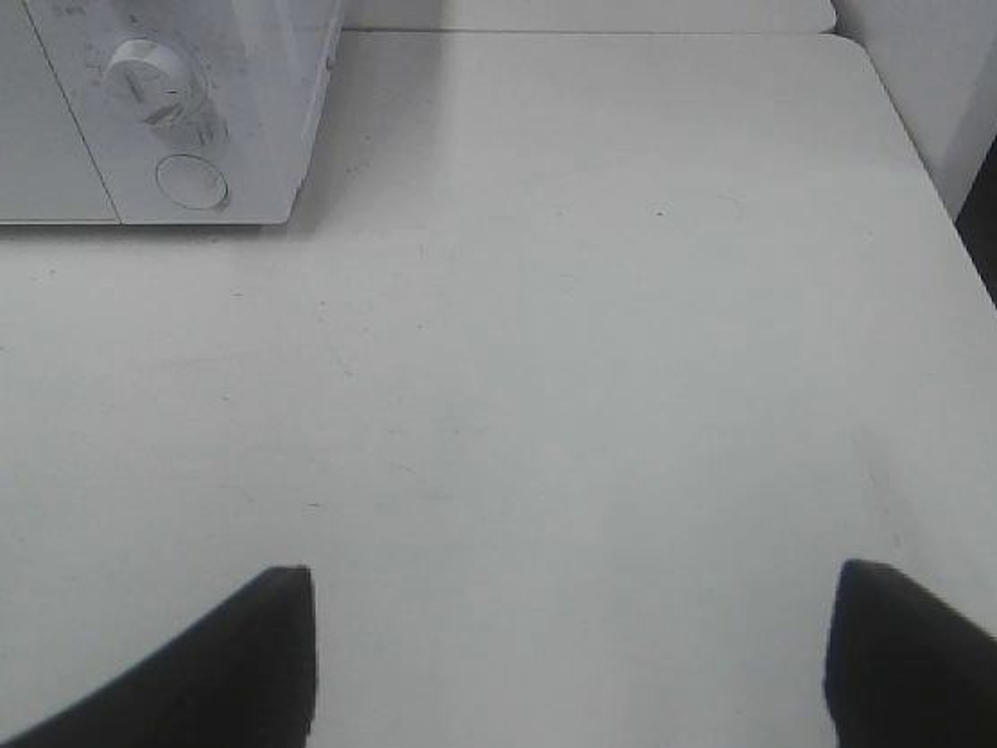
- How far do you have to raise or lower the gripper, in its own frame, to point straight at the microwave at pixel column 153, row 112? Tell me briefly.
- Looks like 4.5 cm up.
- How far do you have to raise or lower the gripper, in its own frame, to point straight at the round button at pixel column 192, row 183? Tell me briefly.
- Looks like 0.5 cm up.
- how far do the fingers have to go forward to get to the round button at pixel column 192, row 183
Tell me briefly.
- Still 39.7 cm.
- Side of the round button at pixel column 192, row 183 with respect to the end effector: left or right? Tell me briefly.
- Confirmed: left.
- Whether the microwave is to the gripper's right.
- no
